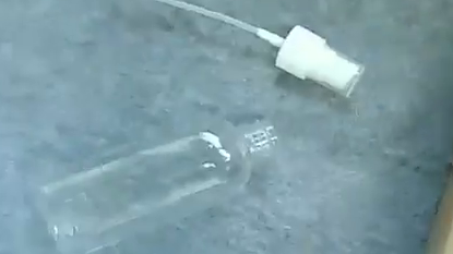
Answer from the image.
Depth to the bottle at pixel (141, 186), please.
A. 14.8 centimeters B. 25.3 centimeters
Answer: B
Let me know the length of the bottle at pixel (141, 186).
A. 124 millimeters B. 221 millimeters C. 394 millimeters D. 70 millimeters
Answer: A
